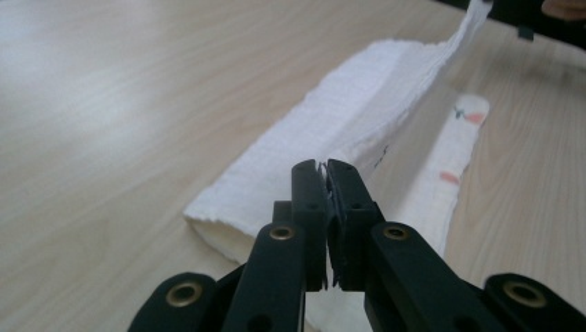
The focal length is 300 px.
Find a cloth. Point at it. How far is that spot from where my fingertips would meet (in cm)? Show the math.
Where the fingertips would meet: at (318, 186), depth ≈ 11.4 cm
Cloth: at (347, 123), depth ≈ 25.1 cm
Forward = object depth - fingertip depth = 25.1 - 11.4 = 13.7 cm
Right of the fingertips ≈ 3.6 cm
Down from the fingertips ≈ -4.3 cm
Straight-line distance = √(forward² + right² + down²) = √(13.7² + 3.6² + (-4.3)²) = 14.8 cm
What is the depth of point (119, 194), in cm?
19.3
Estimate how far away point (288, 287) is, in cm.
5.4
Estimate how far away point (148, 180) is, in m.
0.202
